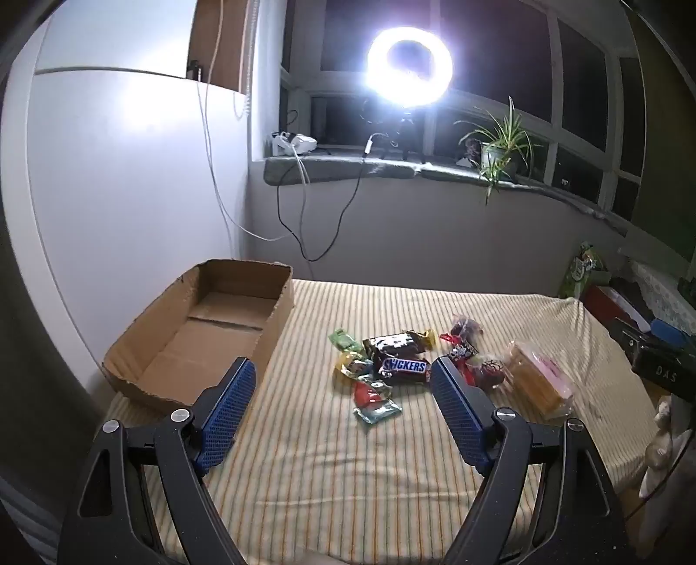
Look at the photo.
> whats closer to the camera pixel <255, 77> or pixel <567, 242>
Pixel <255, 77>.
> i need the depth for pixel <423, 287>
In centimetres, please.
83.2 cm.
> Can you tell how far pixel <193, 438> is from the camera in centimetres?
6.1 cm.
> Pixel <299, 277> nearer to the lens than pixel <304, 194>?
Nope.
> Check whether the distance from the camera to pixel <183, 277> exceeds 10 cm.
Yep.
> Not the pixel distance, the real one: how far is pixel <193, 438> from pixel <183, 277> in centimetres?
34.8 cm.
